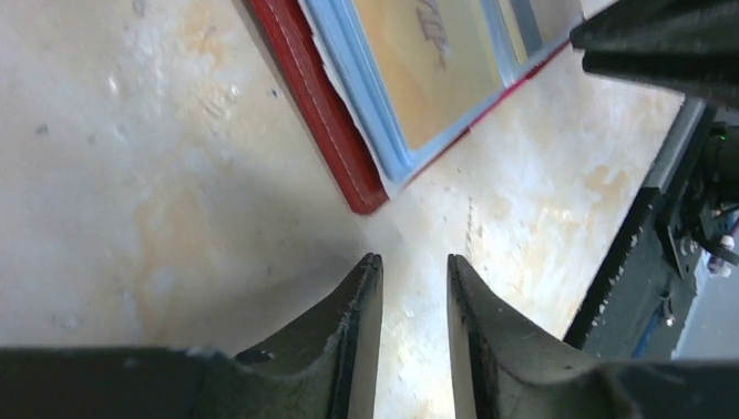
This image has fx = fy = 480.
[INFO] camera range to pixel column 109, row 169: 110 millimetres.
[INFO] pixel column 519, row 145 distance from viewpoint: 205 millimetres.
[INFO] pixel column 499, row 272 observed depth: 202 millimetres.
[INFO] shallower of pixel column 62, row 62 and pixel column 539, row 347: Pixel column 539, row 347.
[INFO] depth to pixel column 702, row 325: 380 millimetres.
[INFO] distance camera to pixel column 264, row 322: 136 millimetres.
